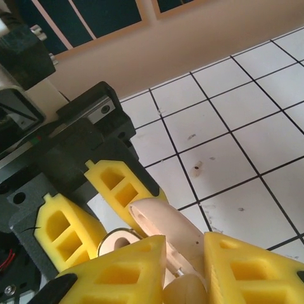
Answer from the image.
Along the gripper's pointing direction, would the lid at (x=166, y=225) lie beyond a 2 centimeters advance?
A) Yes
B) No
B
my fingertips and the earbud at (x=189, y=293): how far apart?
1.7 centimeters
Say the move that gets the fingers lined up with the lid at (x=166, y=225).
0.7 centimeters to the left, 0.2 centimeters up
